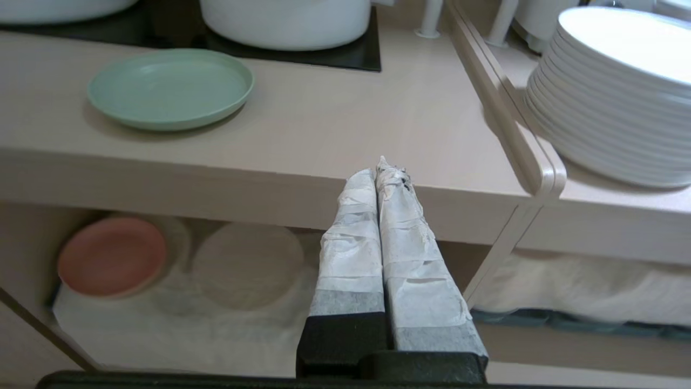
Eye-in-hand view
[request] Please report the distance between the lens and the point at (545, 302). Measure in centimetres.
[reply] 74.0 centimetres
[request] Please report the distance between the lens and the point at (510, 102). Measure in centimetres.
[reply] 48.1 centimetres
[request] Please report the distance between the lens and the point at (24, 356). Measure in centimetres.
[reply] 75.7 centimetres
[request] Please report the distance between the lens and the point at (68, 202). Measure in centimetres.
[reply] 41.7 centimetres
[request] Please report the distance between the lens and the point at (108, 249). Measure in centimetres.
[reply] 74.2 centimetres
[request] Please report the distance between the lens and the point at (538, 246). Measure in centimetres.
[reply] 46.2 centimetres
